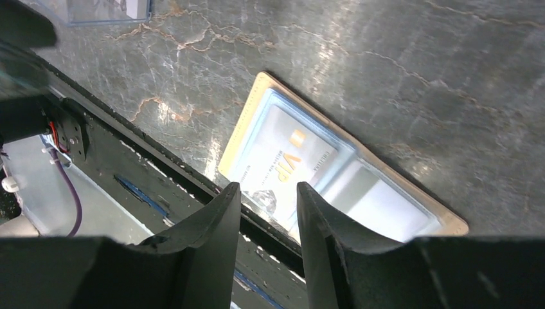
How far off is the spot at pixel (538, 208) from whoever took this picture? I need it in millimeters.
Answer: 137 mm
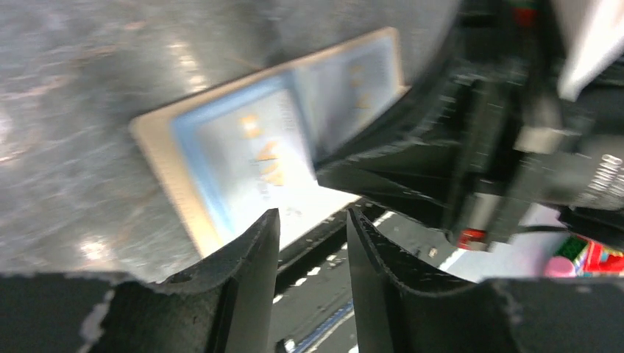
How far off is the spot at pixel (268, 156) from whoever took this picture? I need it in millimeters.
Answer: 178 mm
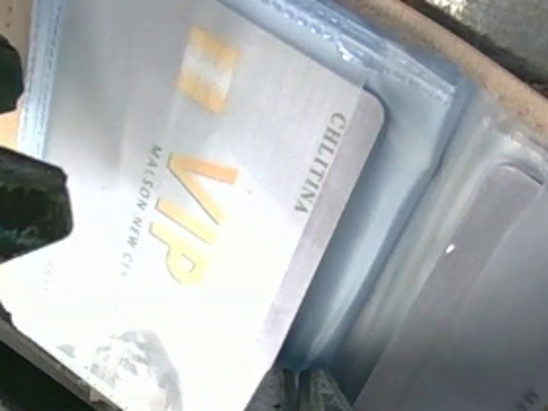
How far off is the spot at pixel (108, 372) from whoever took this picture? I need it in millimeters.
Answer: 169 mm
